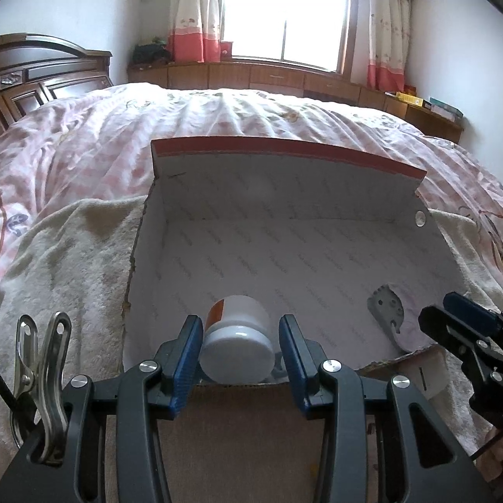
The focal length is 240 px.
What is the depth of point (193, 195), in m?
0.21
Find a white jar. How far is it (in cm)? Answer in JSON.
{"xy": [236, 350], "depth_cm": 10.3}
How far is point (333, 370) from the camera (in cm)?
7.4
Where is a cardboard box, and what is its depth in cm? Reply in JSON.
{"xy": [303, 228], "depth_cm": 23.8}
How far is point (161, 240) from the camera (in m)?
0.21
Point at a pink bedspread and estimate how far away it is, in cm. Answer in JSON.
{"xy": [75, 149], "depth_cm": 36.8}
